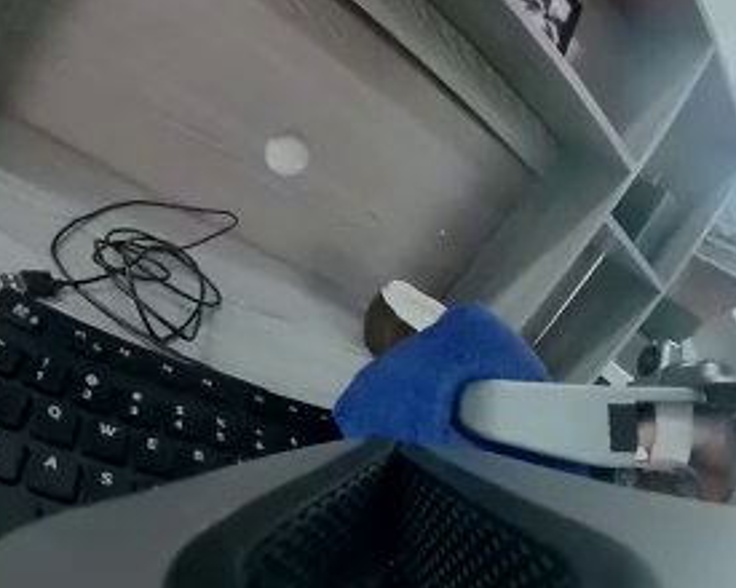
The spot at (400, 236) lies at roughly 51.5 centimetres from the camera.
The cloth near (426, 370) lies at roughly 18.3 centimetres from the camera.
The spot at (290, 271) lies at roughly 46.1 centimetres from the camera.
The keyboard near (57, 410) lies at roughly 12.8 centimetres from the camera.
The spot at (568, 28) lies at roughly 40.2 centimetres from the camera.
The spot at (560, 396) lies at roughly 15.2 centimetres from the camera.
